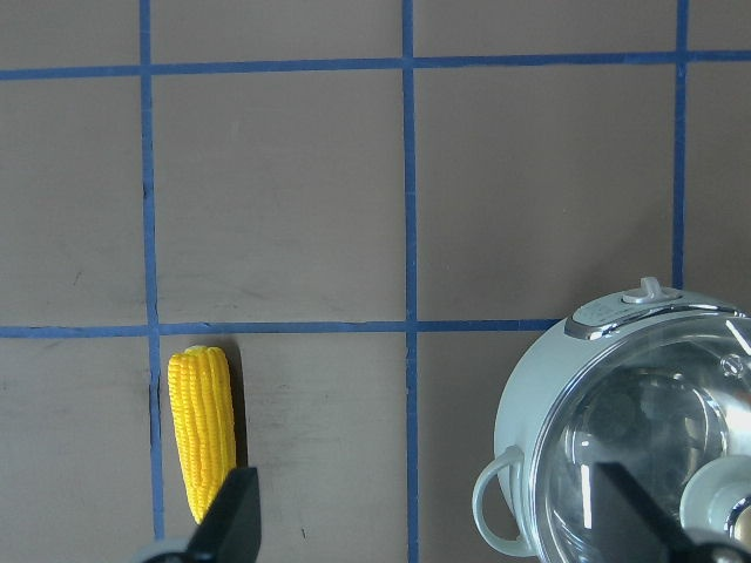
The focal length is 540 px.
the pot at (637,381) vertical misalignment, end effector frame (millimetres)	down: 55
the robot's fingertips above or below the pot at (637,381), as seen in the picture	below
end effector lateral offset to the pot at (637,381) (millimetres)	right: 203
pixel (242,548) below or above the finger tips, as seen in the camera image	below
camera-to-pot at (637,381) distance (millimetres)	451
